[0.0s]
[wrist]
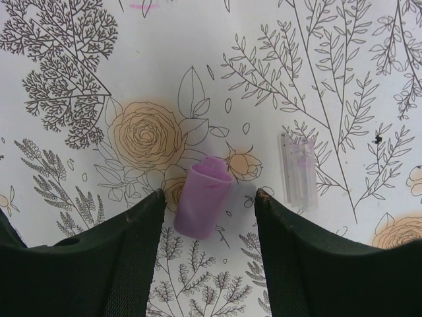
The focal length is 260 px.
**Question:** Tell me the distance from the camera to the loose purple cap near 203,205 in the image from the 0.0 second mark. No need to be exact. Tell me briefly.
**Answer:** 136 millimeters from the camera.

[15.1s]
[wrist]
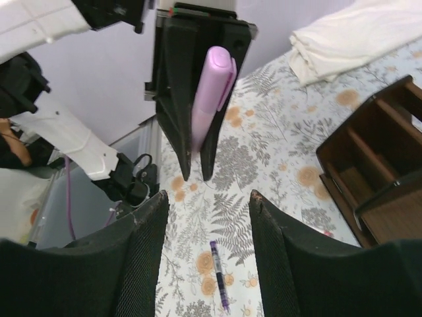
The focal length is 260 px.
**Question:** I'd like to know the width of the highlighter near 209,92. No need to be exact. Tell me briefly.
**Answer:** Best guess: 20 millimeters.

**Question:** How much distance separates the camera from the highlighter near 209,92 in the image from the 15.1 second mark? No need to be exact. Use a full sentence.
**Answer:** The camera is 168 millimeters from the highlighter near 209,92 in the image from the 15.1 second mark.

